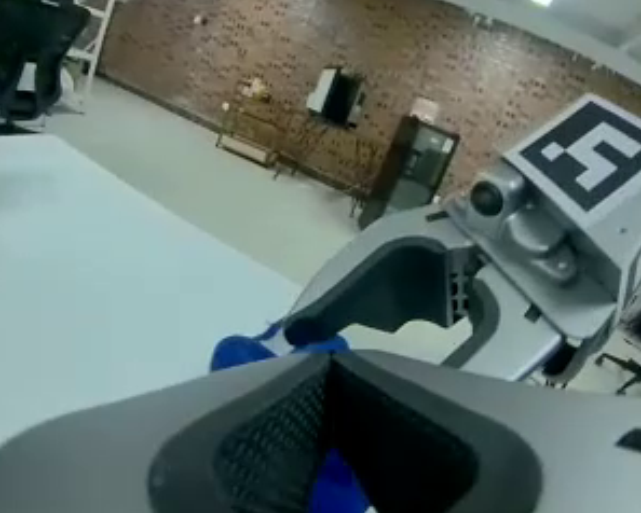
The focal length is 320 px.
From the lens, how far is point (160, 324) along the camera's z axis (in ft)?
0.689

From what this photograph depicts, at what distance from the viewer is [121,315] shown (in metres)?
0.199

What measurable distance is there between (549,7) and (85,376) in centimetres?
435.9

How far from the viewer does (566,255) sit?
0.128 meters

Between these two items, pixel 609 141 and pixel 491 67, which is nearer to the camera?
pixel 609 141

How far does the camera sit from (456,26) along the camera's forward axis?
9.383 ft

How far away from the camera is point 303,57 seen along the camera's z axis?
3.442 metres

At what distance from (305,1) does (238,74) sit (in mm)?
1291

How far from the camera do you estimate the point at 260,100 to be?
11.562 ft

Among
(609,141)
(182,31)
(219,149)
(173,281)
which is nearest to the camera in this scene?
(609,141)

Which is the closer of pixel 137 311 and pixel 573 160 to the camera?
pixel 573 160

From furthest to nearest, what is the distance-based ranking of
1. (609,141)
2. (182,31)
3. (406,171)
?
(182,31), (406,171), (609,141)

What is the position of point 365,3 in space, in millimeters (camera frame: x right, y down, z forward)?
(541, -2933, 3040)

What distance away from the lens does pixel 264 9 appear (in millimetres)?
3364

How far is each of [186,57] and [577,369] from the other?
5.092 meters

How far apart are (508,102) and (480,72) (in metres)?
0.458

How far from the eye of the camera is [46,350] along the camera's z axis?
15.3 cm

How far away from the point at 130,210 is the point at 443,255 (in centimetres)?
29.7

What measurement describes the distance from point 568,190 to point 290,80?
406.9 cm

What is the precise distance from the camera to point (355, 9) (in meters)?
3.096

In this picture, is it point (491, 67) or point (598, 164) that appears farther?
point (491, 67)

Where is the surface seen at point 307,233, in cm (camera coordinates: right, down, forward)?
(-9.8, -16.9, 246.7)

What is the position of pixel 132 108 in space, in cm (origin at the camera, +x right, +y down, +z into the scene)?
(-229.7, -169.1, 332.6)
